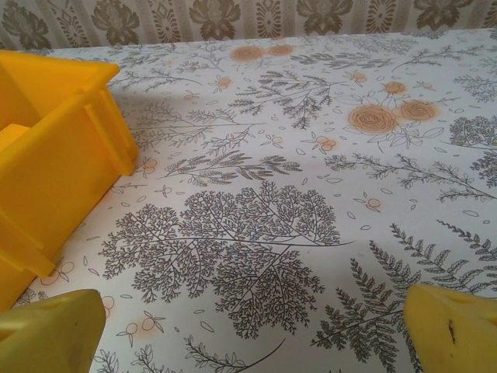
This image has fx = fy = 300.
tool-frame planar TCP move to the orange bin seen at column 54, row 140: 112mm to the left; 23mm up
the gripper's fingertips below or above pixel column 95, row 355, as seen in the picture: above
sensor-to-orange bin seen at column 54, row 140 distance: 170mm
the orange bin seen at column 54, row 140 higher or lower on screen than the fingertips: higher
